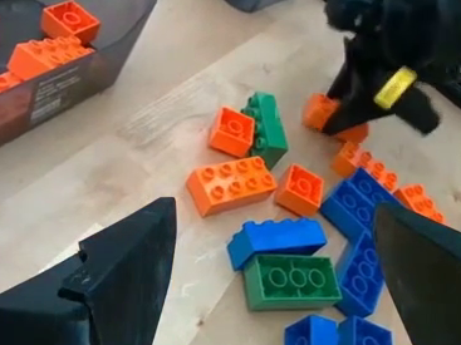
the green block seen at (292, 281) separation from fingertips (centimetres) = 18.6
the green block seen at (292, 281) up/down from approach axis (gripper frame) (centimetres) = 12.4 down
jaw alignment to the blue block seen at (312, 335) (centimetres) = 3.5 to the right, 13.5 down
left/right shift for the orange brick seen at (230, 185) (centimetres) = 1.7 to the left
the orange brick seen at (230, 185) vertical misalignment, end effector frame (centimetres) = 7.2 down
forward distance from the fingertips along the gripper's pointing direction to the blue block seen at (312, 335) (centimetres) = 9.9
